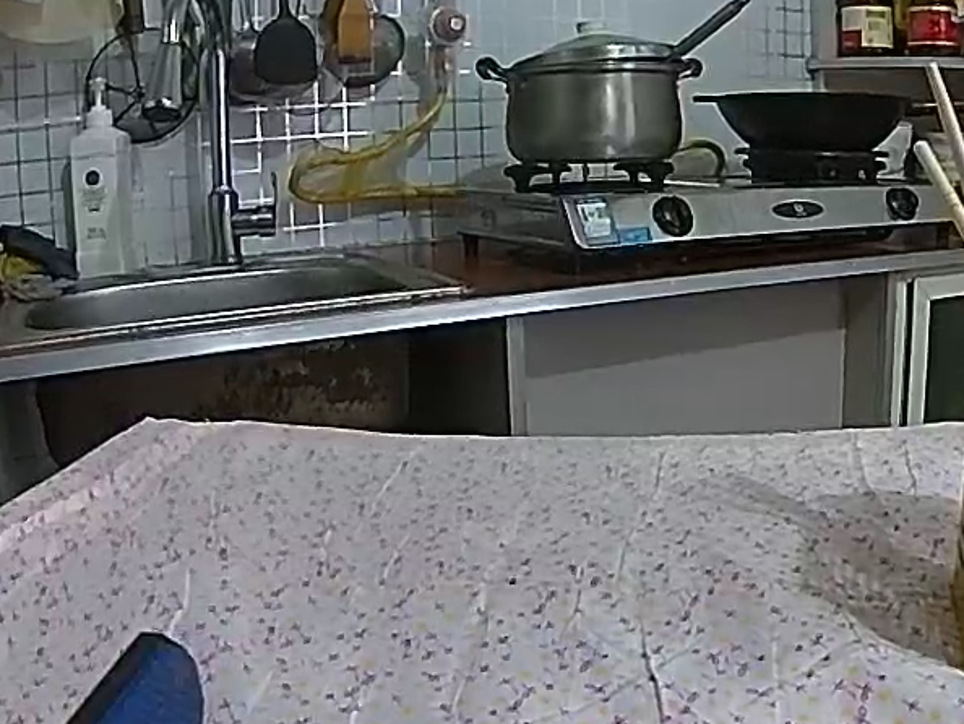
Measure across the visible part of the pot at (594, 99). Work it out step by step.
Actual size ≈ 17.3 cm
Edge pixels: (612, 36), (642, 161)
Size in pixels = √((642 − 612)² + (161 − 36)²) = 129 px
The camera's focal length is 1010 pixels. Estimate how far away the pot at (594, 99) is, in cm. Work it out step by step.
Distance = focal length × actual size ÷ size in pixels = 1010 × 17.3 ÷ 129 = 135.4 cm
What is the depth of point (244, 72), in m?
1.30
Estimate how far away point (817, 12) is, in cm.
197.4
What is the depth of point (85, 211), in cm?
128.2
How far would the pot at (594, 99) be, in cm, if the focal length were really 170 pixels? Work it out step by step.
Distance = focal length × actual size ÷ size in pixels = 170 × 17.3 ÷ 129 = 22.8 cm
